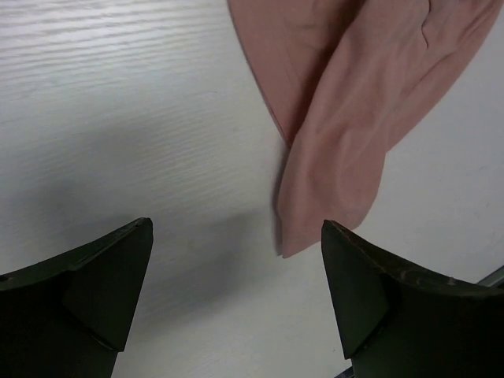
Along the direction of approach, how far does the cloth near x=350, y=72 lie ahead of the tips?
That'd be 89 mm.
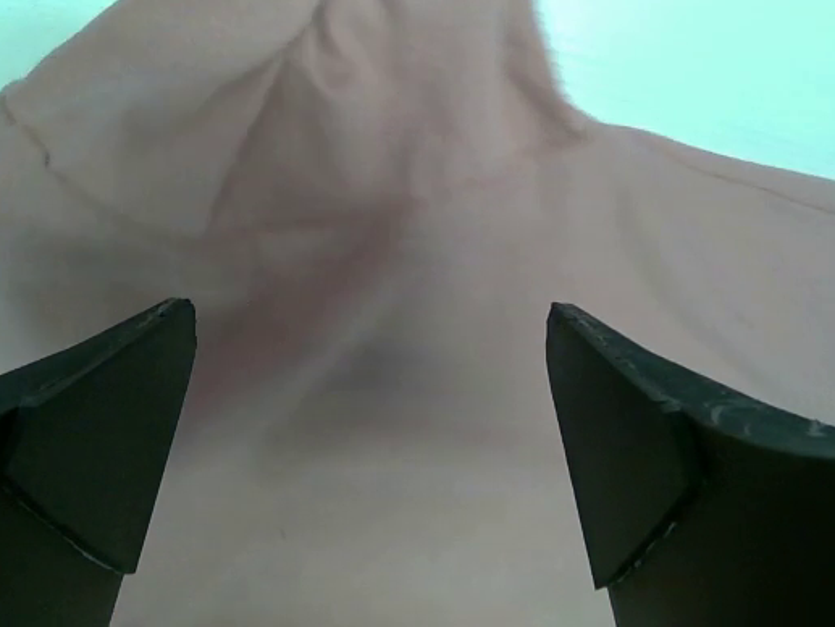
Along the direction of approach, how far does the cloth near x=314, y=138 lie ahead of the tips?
That'd be 72 mm.
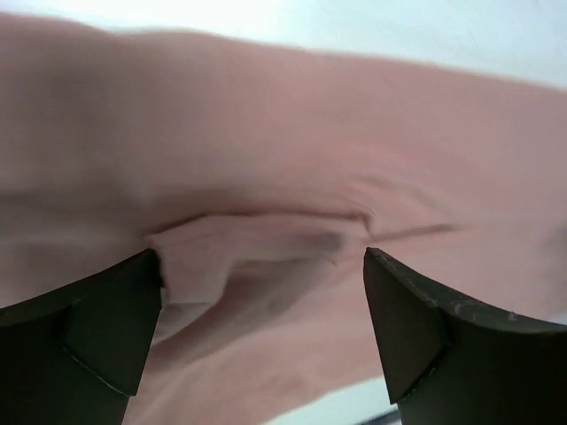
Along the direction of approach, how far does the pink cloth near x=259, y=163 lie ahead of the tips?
That'd be 39 mm.
